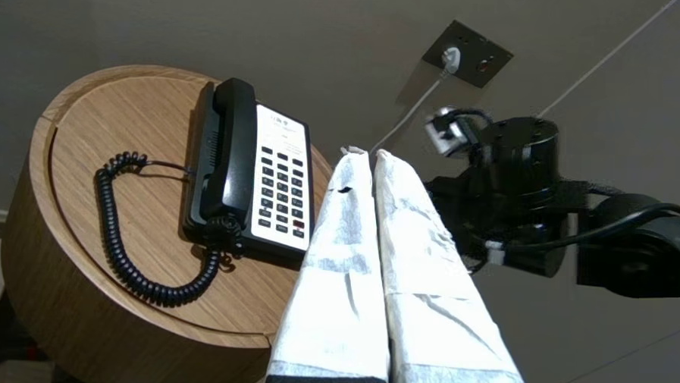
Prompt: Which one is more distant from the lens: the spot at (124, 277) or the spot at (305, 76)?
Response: the spot at (305, 76)

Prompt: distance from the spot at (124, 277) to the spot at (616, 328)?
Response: 85.6cm

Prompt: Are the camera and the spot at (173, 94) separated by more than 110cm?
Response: nope

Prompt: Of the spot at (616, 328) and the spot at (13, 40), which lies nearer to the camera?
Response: the spot at (13, 40)

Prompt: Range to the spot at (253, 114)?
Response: 57.7cm

